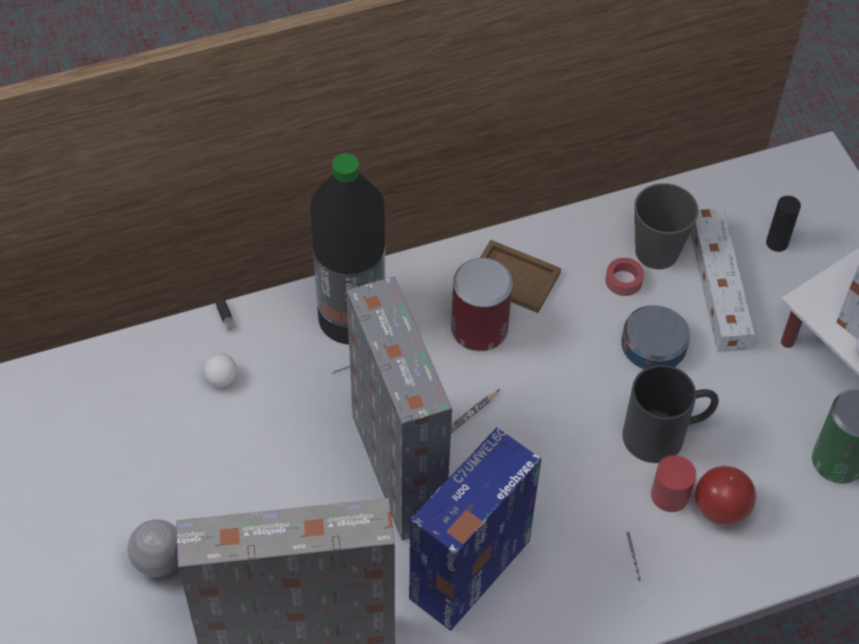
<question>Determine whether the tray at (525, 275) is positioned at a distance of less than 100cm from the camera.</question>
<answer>no</answer>
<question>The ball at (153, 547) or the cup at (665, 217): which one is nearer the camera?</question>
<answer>the ball</answer>
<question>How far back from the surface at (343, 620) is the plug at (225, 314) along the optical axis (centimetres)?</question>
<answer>35cm</answer>
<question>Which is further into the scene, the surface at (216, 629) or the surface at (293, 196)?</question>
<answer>the surface at (293, 196)</answer>
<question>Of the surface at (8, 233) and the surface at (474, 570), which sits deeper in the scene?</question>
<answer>the surface at (8, 233)</answer>
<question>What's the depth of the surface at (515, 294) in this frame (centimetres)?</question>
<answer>216cm</answer>
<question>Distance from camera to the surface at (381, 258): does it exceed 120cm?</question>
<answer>yes</answer>
